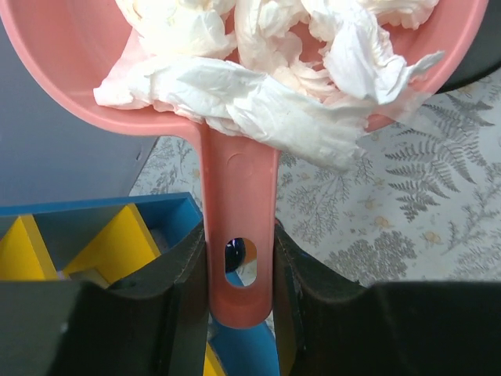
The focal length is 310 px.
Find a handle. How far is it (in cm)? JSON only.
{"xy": [239, 168], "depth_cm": 10.5}
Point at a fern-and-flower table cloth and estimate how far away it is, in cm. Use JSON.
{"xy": [415, 215], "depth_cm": 37.9}
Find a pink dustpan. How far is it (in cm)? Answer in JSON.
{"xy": [68, 42], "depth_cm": 10.4}
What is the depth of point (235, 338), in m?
0.502
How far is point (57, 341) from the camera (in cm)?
3.0
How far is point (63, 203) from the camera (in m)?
0.345
